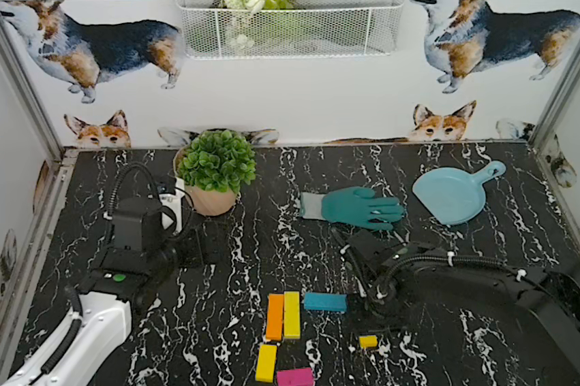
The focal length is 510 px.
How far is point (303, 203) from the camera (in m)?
1.125
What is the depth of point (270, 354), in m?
0.898
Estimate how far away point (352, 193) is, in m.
1.123
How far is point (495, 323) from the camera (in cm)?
57.2
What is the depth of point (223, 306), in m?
0.972
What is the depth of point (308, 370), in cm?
88.8
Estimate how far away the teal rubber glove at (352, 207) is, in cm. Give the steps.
Real span ~ 22.9 cm
Endpoints: (300, 203), (405, 211)
Apparent span = sqrt((405 - 300)**2 + (211 - 203)**2) = 105 px
Depth = focal length * real span / apparent span = 510 * 22.9 / 105 = 111.2 cm
